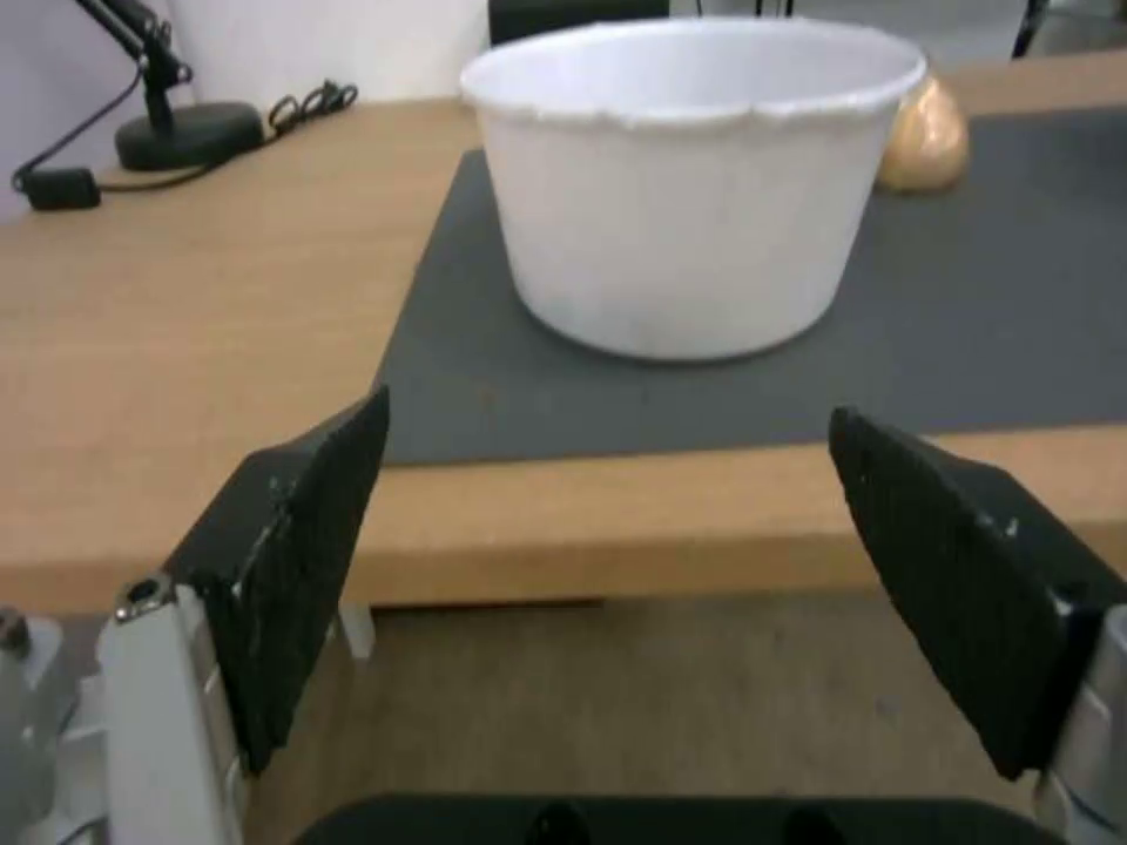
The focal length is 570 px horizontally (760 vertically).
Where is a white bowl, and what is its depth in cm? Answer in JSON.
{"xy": [682, 166], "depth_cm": 22.4}
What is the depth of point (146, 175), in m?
0.583
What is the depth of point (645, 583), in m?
0.224
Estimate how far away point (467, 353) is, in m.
0.302
